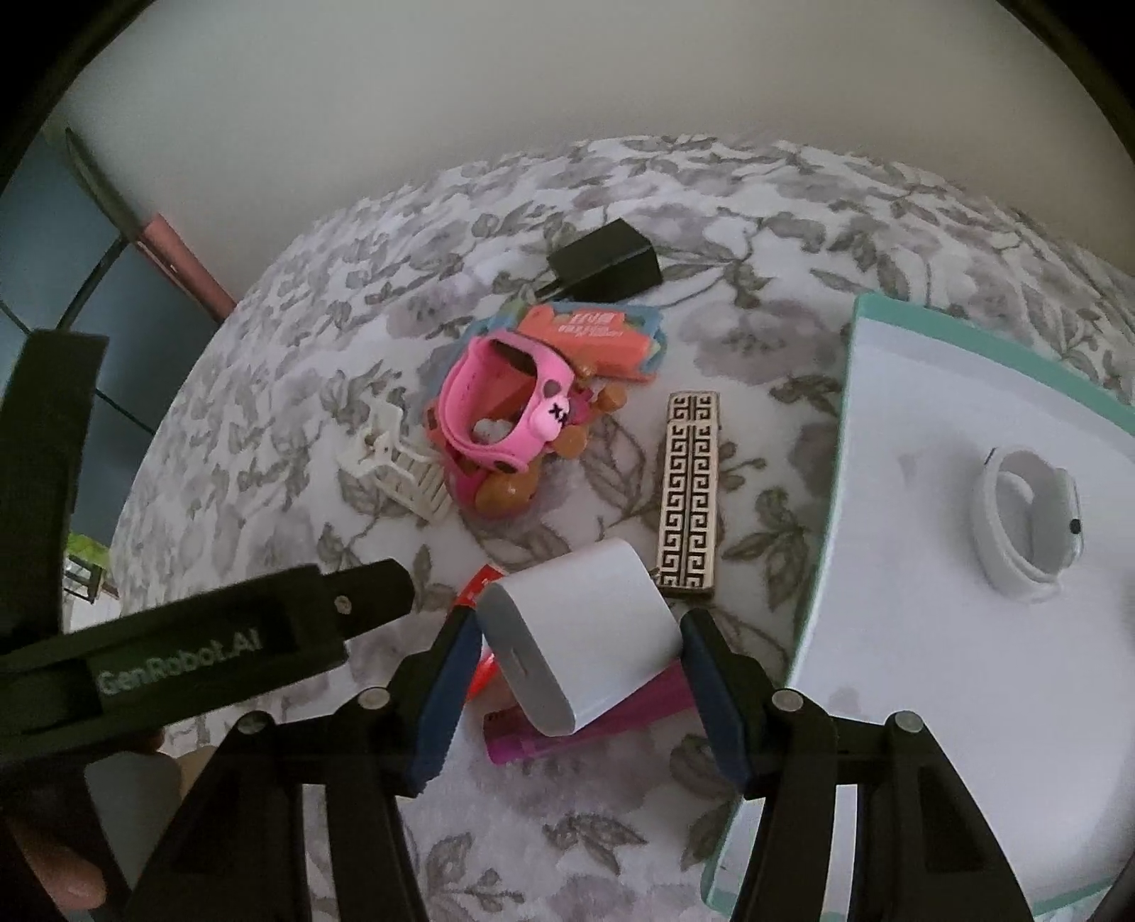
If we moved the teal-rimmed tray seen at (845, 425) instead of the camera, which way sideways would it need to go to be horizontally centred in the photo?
Left.

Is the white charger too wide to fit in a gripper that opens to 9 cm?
No.

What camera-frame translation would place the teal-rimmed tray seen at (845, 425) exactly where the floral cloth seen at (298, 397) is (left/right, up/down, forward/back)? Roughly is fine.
Left 31 cm; up 6 cm; forward 16 cm.

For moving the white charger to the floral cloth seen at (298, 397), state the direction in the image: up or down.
Up.

